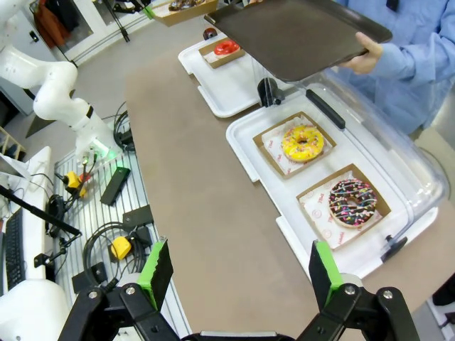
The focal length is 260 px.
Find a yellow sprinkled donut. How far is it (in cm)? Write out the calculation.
Position in the image: (302, 143)
Edges: (284, 152), (321, 134)
Span in pixels = sqrt((321 - 284)**2 + (152 - 134)**2) = 41 px
Actual span ~ 9.1 cm
Depth = focal length * actual span / span in pixels = 260 * 9.1 / 41 = 57.7 cm
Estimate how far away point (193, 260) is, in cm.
50.7
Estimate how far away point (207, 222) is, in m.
0.546
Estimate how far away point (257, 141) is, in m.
0.588
